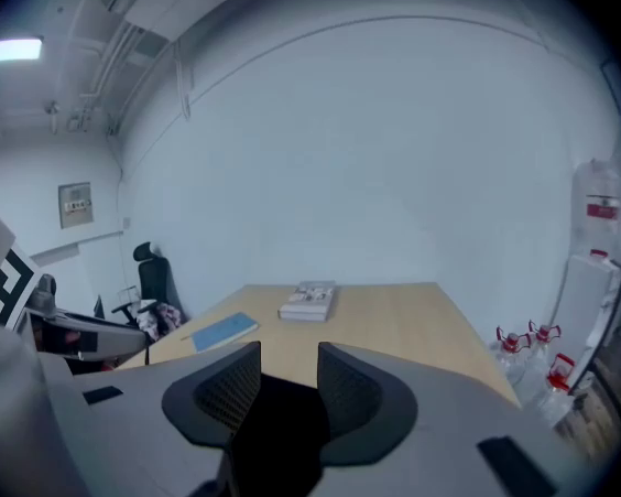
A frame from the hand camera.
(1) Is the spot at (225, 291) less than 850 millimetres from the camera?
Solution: Nope.
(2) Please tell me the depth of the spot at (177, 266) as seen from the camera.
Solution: Approx. 1216 millimetres.
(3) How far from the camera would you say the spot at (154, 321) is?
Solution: Approx. 969 millimetres.
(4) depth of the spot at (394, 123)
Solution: Approx. 589 millimetres.
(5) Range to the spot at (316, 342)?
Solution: Approx. 412 millimetres.
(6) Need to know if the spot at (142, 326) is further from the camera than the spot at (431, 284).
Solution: Yep.
